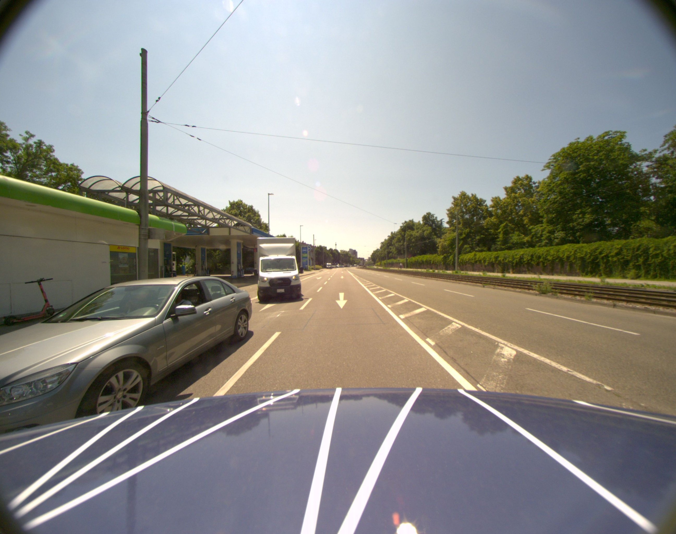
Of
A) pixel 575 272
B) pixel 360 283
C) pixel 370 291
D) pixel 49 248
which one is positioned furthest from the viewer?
pixel 575 272

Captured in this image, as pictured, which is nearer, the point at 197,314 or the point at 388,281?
the point at 197,314

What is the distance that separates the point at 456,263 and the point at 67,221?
149 ft

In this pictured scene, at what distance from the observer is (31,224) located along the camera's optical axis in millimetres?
7543

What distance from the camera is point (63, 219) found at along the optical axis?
8408 millimetres

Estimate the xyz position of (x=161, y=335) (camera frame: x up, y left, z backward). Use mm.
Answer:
(-840, 2263, -3016)

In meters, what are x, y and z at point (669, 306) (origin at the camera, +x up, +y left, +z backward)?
(-1.37, -12.29, -8.85)

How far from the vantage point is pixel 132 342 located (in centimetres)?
261

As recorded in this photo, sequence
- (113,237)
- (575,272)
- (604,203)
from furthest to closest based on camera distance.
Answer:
(604,203) → (575,272) → (113,237)

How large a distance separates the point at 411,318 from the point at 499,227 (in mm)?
40996

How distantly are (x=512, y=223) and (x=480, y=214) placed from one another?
20.2ft

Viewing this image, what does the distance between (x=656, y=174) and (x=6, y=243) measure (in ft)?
129

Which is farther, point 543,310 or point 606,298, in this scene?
point 606,298

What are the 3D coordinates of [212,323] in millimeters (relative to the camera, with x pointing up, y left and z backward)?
(-906, 2142, -4027)

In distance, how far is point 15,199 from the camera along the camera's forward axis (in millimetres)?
6350

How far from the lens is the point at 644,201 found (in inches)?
817

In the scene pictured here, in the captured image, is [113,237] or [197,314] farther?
[113,237]

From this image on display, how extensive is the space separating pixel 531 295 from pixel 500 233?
91.0ft

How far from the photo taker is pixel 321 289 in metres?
16.9

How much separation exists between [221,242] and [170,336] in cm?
3102

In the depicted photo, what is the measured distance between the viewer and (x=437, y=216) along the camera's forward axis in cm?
7581

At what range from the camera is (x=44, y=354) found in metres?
2.35

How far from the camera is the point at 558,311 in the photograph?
8100mm
